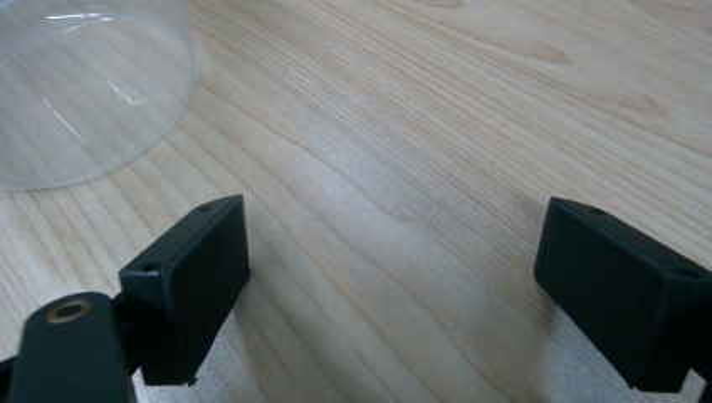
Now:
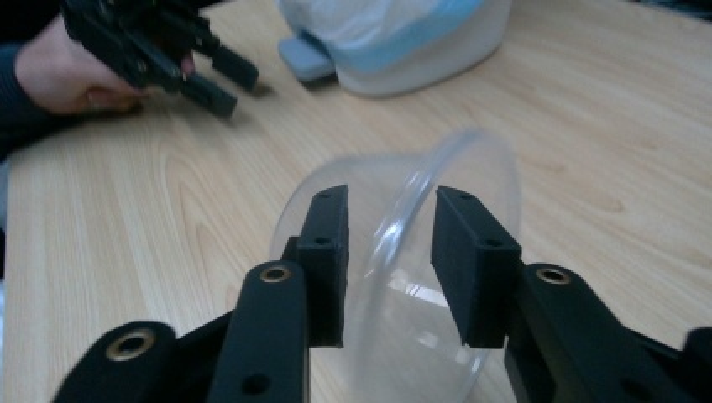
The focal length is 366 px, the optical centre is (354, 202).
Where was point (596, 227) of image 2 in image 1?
[425, 30]
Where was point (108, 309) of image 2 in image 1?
out of view
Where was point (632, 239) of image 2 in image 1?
[469, 39]
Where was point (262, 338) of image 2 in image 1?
on the gripper
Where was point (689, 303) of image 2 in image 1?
[533, 109]
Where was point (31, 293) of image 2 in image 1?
out of view
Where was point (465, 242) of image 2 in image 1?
on the gripper
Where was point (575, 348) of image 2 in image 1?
on the gripper
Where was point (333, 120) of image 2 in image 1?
out of view
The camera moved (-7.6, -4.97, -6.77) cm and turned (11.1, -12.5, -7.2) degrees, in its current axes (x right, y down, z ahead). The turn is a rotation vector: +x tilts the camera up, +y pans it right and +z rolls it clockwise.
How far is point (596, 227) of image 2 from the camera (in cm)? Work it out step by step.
Same point in image 1: (425, 30)
Lens distortion: small
Corrected for the turn = (425, 30) rotated by (-11.1, 12.5, 7.2) degrees = (522, 116)
Parallax in y = 116 − 227 = -111 px
Pixels from centre = 116 − 202 = -86 px
Depth = (focal length × move down − pixels from centre × move ahead) ÷ parallax = (366 × (-4.97) − (-86) × (-6.77)) ÷ (-111) = (-1819.02 − 582.22) ÷ (-111) = -2401.24 ÷ (-111) = 21.6 cm
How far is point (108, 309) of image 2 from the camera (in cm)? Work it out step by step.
Same point in image 1: out of view, so can't triangulate
Depth by eye ≈ 21.8 cm
